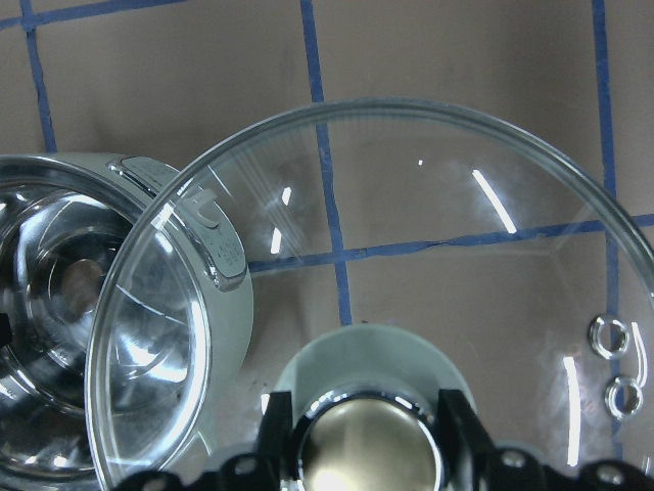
Operator: Depth check: which is nearer the camera, point [344, 212] or point [458, 421]?
Options: point [458, 421] | point [344, 212]
Robot: point [458, 421]
Operator: Depth check: which is nearer the camera, point [134, 455] or point [530, 274]?
Options: point [530, 274] | point [134, 455]
Robot: point [134, 455]
Operator: How far into the scene is point [556, 289], counting from the camera?
Options: 28 cm | 42 cm
Robot: 42 cm
Operator: What's the camera depth reading for point [372, 29]?
Options: 40 cm | 73 cm
Robot: 40 cm
Operator: depth from camera for point [280, 149]
Options: 40 cm | 23 cm
Robot: 40 cm
Operator: how far point [280, 149] from point [556, 289]
Options: 55 cm | 27 cm
Robot: 27 cm
Operator: Measure how far point [372, 29] and point [134, 455] are from each other.
Options: 66 cm | 36 cm
Robot: 36 cm
